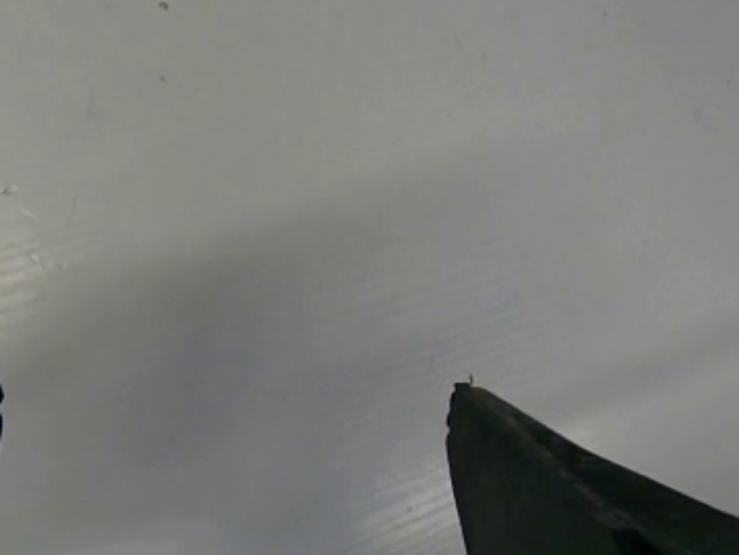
depth at point (733, 15) ... 0.33 m
est. distance point (603, 257) to point (635, 448) ... 0.07 m
point (341, 408) camera range ... 0.27 m
additional distance point (635, 448) beyond point (173, 343) ... 0.06 m
distance from camera to point (521, 171) ... 0.30 m
point (603, 257) z distance from camera ... 0.31 m
point (593, 101) depth (from camera) ... 0.31 m
